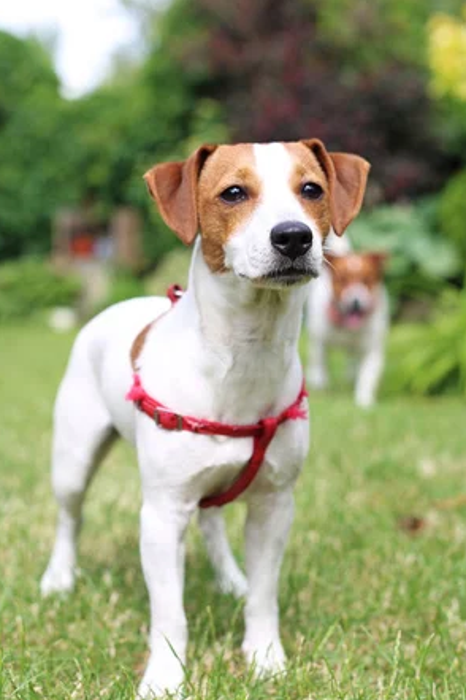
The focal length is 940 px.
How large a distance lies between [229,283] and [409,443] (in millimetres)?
3099

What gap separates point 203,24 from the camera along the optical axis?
14934mm

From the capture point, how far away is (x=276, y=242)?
2019 mm

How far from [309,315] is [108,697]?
17.8 feet

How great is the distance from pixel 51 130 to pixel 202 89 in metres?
4.11

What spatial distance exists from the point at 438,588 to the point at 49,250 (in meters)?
17.0

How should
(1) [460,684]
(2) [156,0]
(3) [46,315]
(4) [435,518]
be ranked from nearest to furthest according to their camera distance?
(1) [460,684] < (4) [435,518] < (3) [46,315] < (2) [156,0]

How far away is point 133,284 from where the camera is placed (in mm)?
14378

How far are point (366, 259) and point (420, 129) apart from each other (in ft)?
21.0

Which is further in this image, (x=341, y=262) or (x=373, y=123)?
(x=373, y=123)

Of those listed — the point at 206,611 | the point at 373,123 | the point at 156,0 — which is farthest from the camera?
the point at 156,0

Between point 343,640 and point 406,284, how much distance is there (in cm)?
874

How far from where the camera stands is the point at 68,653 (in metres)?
2.44

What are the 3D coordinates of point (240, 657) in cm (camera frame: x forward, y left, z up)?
(252, -2, -82)

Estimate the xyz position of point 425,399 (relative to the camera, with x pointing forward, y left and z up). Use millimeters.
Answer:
(7195, -1477, -377)

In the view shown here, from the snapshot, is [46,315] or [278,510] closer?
[278,510]

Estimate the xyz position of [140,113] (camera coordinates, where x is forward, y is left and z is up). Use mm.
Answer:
(16219, 1591, 4055)

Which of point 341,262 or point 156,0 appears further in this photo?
point 156,0

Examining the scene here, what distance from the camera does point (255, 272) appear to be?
2.05m

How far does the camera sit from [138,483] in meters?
4.37

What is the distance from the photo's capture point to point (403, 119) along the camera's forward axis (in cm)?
1297

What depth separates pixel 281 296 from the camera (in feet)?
7.40

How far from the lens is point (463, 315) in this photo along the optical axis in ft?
23.3
